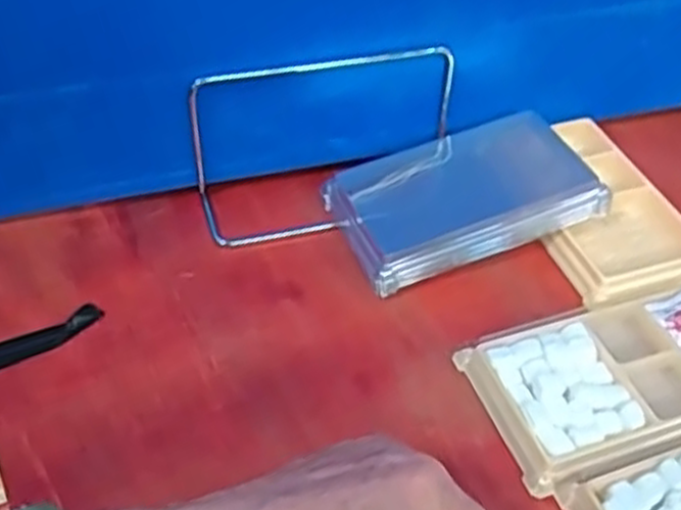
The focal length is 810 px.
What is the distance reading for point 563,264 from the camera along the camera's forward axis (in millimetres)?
448

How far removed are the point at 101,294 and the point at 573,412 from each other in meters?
0.240

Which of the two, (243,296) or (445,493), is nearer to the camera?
(445,493)

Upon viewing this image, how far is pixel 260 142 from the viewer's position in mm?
466

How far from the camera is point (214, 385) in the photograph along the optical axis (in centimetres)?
38.0

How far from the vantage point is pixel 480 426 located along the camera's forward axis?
373 millimetres

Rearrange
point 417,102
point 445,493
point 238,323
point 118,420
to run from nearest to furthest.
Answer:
1. point 445,493
2. point 118,420
3. point 238,323
4. point 417,102

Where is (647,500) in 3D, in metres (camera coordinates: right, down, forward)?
(0.127, 0.101, 0.335)

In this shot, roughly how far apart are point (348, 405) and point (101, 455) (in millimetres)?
113

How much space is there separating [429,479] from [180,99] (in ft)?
0.843

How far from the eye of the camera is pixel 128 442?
361 millimetres

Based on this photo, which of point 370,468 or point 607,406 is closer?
point 370,468

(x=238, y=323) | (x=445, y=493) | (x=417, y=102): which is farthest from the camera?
(x=417, y=102)

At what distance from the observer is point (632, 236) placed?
46.1cm

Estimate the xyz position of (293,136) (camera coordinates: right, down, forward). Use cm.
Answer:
(-2.7, -6.8, 46.9)

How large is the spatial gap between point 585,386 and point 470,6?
215mm

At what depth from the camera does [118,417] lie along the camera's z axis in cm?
36.9

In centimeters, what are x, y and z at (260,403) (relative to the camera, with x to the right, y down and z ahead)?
(-3.7, 6.9, 37.5)

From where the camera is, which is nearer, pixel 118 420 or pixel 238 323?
pixel 118 420

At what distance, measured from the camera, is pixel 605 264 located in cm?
44.9

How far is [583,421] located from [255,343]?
0.517 ft

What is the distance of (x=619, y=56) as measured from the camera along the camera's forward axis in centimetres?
49.7

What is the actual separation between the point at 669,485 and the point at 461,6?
0.875 ft
